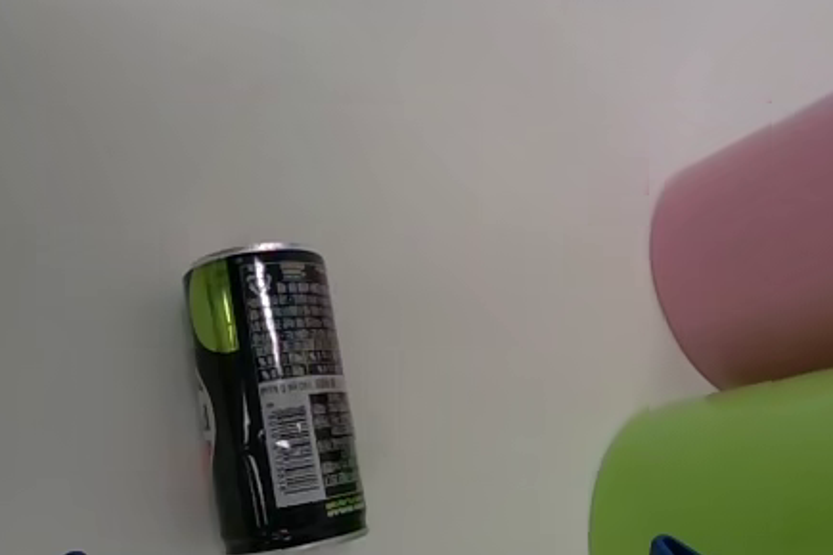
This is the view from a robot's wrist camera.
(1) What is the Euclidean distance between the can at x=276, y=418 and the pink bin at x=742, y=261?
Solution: 26.0 centimeters
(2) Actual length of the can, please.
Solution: 10.1 centimeters
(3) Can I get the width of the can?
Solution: 5.0 centimeters
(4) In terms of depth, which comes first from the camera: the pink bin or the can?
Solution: The can
